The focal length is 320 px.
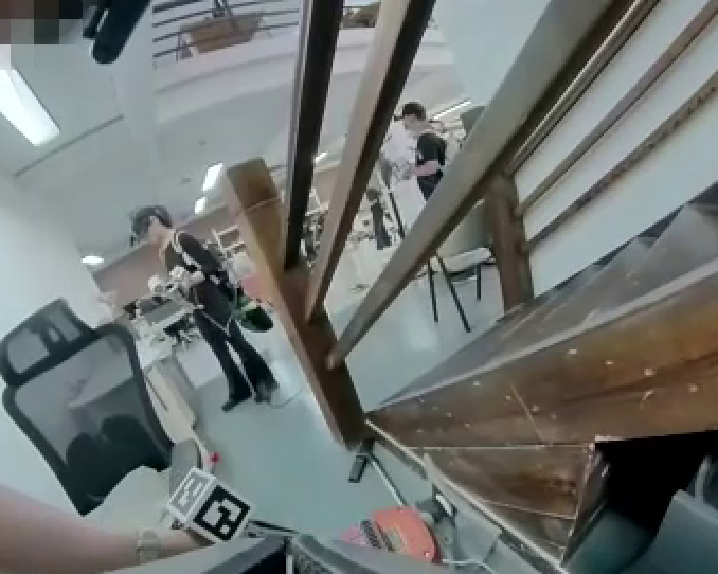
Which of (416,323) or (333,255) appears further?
(416,323)

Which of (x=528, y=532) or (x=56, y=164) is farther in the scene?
(x=56, y=164)

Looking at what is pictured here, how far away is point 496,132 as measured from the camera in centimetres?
37.6

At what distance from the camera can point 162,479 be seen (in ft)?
2.47

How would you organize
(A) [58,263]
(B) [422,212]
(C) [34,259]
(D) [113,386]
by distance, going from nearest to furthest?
(B) [422,212] < (D) [113,386] < (C) [34,259] < (A) [58,263]

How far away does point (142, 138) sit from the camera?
2739 mm

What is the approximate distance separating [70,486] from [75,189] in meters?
3.68

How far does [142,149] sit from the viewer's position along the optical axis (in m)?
3.10

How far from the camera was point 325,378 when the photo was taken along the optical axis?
1.31m

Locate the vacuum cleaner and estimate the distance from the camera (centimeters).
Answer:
(405, 532), 51.9 centimeters

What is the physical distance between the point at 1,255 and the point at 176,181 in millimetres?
3534

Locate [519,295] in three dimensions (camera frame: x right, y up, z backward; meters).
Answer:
(1.068, -0.020, -2.118)

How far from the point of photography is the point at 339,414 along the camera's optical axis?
1.37m

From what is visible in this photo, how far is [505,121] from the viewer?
0.36 meters

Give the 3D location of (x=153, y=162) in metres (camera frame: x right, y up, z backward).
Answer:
(-2.451, 1.723, -3.522)

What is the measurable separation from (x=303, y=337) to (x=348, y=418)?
1.555ft

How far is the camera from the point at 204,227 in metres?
6.21

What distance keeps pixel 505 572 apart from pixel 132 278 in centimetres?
619.7
